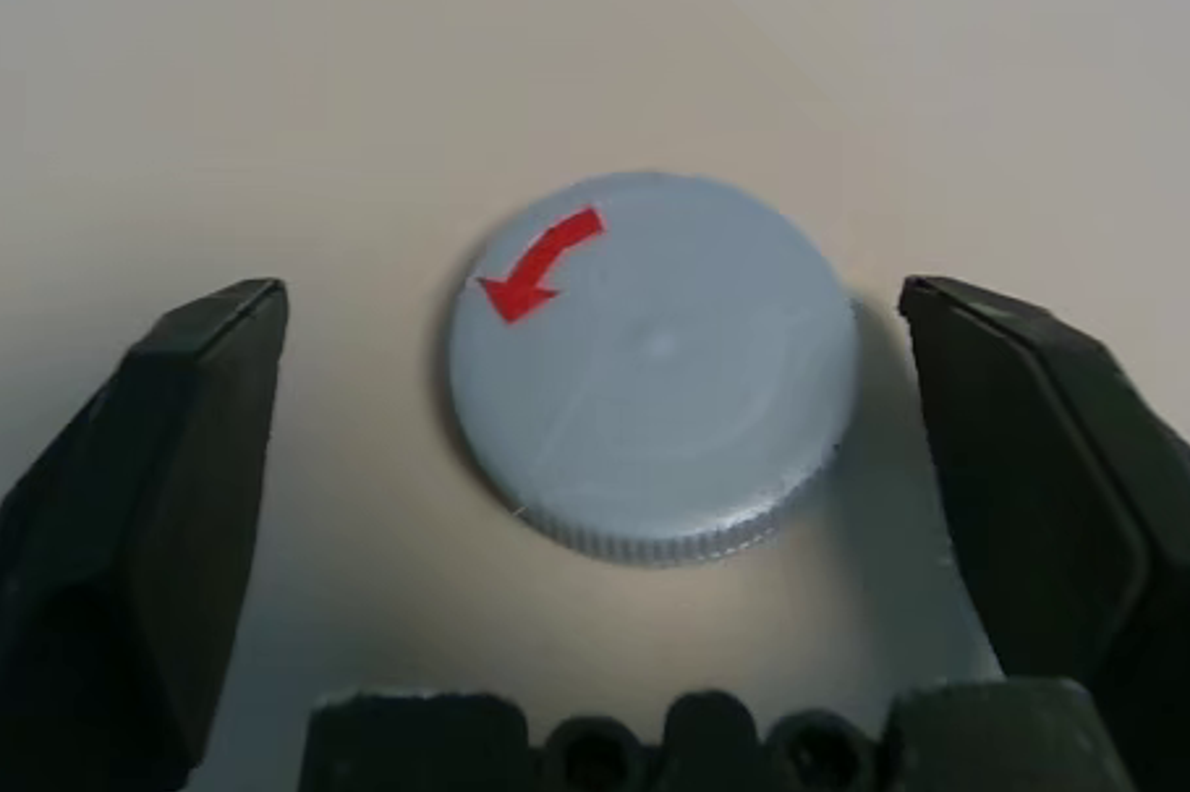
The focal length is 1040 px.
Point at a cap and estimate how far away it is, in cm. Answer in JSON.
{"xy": [652, 348], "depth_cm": 12.8}
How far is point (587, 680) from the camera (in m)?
0.121
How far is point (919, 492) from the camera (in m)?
0.129
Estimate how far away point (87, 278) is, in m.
0.153
